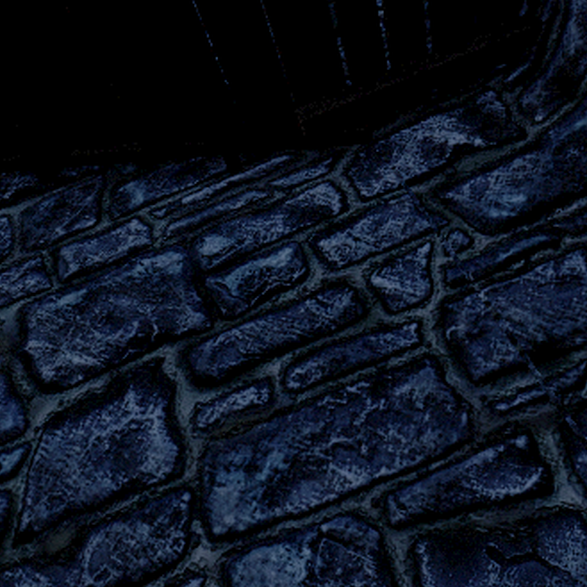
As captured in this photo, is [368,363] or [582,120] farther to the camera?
[582,120]

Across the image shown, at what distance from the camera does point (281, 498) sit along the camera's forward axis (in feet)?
7.80

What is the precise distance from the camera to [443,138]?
3721 millimetres

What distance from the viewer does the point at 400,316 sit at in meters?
2.86

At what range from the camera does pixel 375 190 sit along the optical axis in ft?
11.7

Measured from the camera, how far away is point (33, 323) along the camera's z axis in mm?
3668

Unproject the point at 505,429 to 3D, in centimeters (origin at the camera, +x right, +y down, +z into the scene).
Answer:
(91, 57, 227)

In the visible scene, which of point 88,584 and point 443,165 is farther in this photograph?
point 443,165

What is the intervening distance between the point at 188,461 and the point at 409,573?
3.84 ft

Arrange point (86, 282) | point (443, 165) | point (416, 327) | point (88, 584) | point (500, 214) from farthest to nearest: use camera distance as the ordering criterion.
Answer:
point (86, 282)
point (443, 165)
point (500, 214)
point (416, 327)
point (88, 584)

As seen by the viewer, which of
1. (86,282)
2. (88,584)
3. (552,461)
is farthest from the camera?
(86,282)

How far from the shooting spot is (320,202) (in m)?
3.65

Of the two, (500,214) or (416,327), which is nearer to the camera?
(416,327)

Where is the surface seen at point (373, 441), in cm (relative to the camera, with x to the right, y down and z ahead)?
(36, 65, 242)

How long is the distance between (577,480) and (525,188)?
178 cm

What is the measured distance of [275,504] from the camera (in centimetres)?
237

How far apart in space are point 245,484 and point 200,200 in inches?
83.3

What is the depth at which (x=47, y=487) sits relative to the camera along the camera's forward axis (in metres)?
2.81

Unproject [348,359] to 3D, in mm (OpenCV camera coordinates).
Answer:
(281, 331, 2775)

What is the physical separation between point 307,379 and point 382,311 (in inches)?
20.8

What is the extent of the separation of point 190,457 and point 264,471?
1.29 feet

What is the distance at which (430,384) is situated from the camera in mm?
2534

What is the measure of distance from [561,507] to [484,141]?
2360 millimetres
